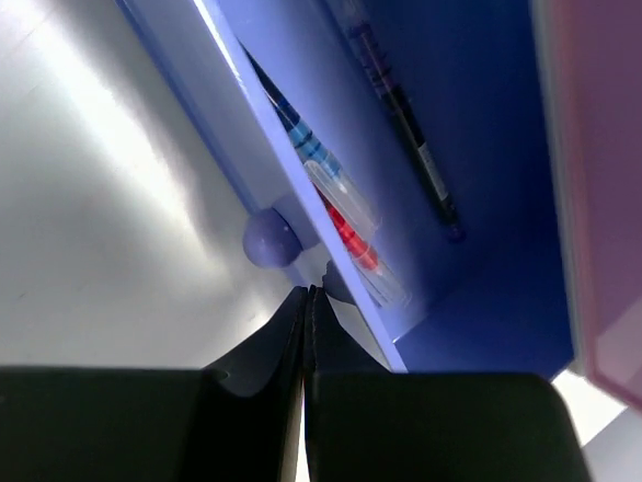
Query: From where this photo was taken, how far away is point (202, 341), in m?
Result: 0.174 m
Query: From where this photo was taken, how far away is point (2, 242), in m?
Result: 0.131 m
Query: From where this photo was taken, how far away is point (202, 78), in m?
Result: 0.109 m
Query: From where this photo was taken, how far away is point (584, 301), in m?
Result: 0.121 m
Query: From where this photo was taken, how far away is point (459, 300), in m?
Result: 0.220 m
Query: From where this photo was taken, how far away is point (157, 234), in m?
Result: 0.153 m
